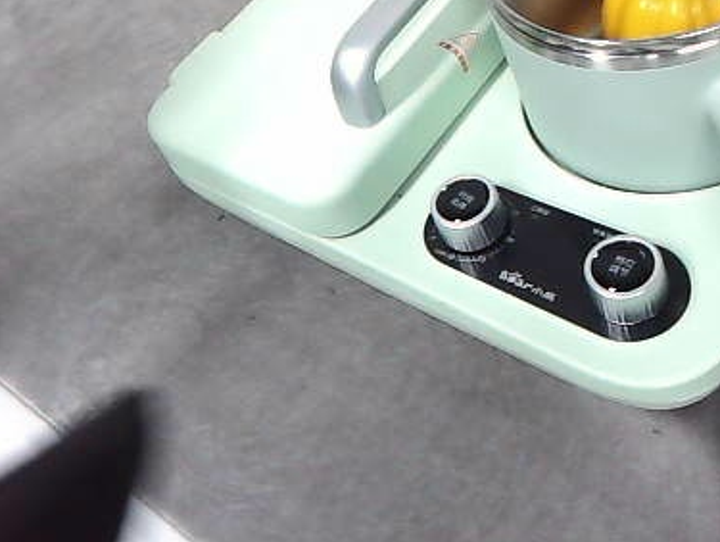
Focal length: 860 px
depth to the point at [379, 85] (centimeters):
42.6
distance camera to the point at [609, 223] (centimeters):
39.0
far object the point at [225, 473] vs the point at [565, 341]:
point at [225, 473]
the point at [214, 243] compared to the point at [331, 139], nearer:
point at [331, 139]
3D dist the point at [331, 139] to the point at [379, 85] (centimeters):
3.7
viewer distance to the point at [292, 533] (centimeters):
8.5
